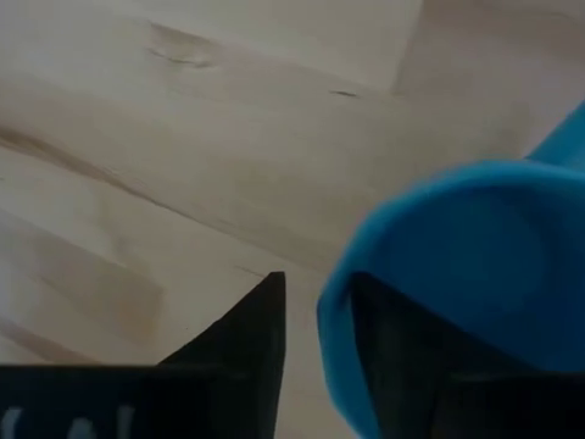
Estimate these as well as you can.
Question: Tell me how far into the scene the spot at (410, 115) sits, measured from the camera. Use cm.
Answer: 17.8 centimetres.

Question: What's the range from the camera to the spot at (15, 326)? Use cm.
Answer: 27.8 centimetres.

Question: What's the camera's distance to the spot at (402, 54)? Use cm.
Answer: 17.5 centimetres.

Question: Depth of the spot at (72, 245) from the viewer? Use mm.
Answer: 249 millimetres.

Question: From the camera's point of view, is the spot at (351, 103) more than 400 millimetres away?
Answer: No.

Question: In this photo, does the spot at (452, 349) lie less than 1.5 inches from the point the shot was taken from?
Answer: No.

